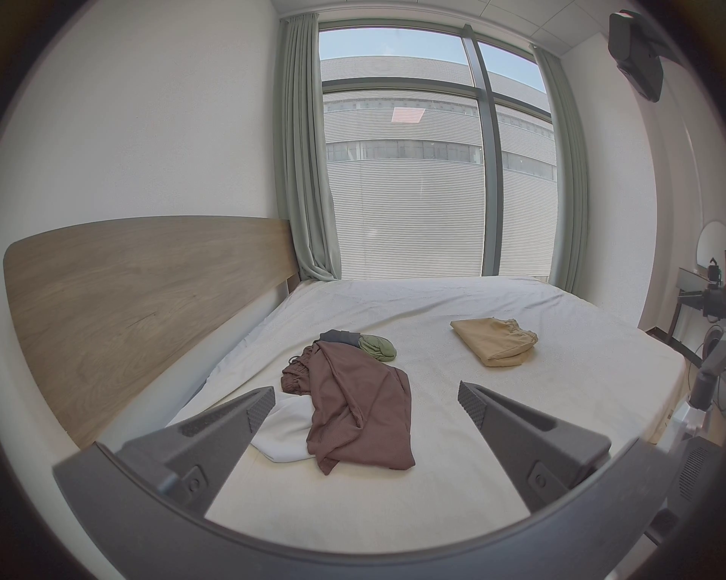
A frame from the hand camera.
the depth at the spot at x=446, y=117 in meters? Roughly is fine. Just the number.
1.2
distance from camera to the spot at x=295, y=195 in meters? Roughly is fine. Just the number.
1.2
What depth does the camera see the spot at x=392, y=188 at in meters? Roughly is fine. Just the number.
1.4
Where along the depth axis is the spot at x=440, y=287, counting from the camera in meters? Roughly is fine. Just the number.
1.2
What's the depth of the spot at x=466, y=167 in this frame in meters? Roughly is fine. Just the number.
1.3
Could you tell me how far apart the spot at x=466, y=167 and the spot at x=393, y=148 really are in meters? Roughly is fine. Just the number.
0.6
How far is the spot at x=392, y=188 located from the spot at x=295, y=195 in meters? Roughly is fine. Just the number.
0.7
